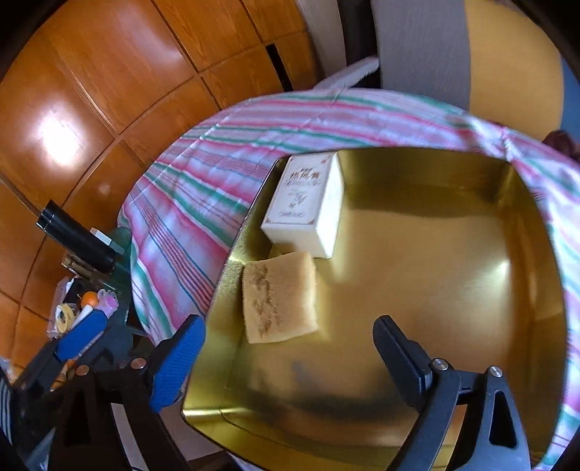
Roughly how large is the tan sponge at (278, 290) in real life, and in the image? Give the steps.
Physical span: about 6.9 cm
Edges: (277, 256), (281, 341)
Apparent span = sqrt((281 - 277)^2 + (341 - 256)^2) = 85 px
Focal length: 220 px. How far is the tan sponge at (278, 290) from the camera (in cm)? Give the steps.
Depth = focal length * physical span / apparent span = 220 * 6.9 / 85 = 17.9 cm
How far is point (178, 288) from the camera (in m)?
0.257
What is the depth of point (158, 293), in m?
0.268
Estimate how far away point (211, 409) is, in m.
0.149
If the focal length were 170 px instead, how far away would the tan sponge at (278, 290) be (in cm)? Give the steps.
Depth = focal length * physical span / apparent span = 170 * 6.9 / 85 = 13.8 cm
